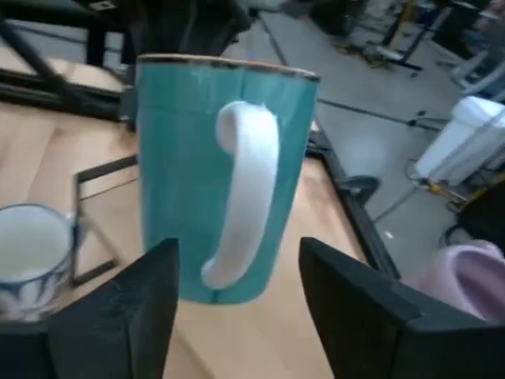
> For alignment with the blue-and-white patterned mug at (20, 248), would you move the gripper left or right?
The blue-and-white patterned mug at (20, 248)? left.
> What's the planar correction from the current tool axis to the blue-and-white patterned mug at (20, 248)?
Shift 17.9 cm left and 9.6 cm down.
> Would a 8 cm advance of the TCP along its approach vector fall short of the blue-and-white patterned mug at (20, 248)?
Yes.
